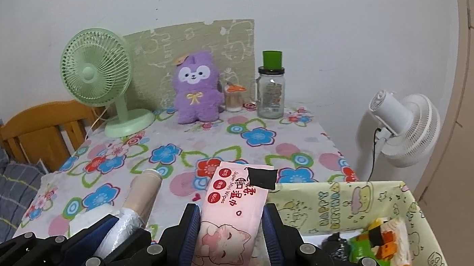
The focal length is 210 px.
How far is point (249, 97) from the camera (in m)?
0.677
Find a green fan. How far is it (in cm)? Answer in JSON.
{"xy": [95, 60], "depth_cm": 37.7}
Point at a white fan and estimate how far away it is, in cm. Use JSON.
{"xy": [408, 135], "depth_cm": 49.8}
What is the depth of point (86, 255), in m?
0.093
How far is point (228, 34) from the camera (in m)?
0.561
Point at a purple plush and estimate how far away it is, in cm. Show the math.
Position in the image: (199, 98)
Endpoints: (174, 89), (217, 85)
Span in the image = √((217 − 174)² + (89 − 85)²) = 43 px
Physical span ≈ 12.1 cm
Depth = focal length × physical span / span in the image = 210 × 12.1 / 43 = 59.1 cm
